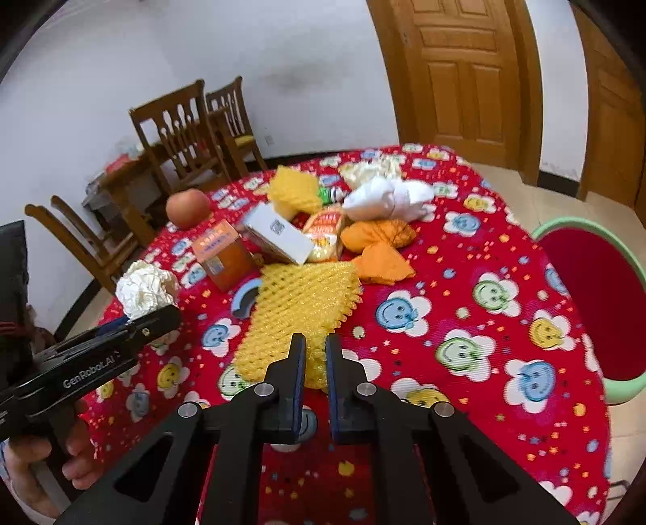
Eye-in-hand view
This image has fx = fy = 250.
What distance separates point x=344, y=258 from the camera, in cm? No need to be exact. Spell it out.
Twenty-two centimetres
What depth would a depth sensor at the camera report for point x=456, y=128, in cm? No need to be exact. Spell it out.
One hundred thirty centimetres
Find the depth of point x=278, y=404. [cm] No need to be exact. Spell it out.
Seven centimetres
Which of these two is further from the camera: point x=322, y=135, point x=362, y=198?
Point x=322, y=135
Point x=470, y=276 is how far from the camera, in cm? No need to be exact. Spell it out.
Sixteen centimetres
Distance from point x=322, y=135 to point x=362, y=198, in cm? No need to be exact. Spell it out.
One hundred eighty centimetres
